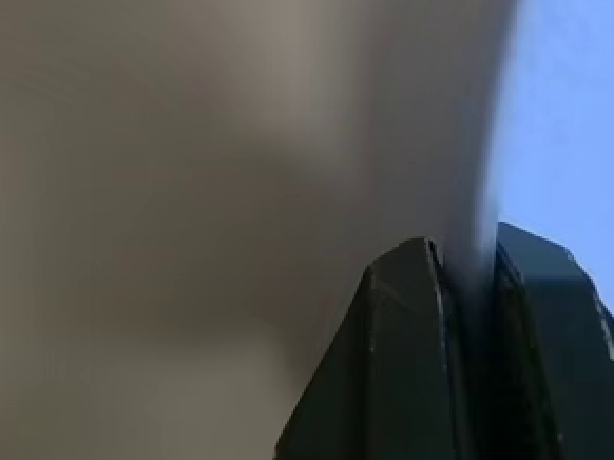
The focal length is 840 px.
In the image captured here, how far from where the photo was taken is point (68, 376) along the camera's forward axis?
0.10m

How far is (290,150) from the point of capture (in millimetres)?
110

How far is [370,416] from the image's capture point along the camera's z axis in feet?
0.22

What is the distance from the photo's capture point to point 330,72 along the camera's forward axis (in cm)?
11.3

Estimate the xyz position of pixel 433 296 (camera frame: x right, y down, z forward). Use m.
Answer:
(0.012, 0.006, 0.075)

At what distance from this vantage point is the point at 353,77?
114 mm

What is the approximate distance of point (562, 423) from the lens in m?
0.06

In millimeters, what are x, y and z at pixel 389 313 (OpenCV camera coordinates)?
(7, 7, 74)

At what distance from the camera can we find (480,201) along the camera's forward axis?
8.7 centimetres

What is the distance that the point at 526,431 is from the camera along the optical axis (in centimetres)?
6.8

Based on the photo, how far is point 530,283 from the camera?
75 mm

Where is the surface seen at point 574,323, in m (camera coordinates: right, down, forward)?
(0.023, 0.008, 0.071)
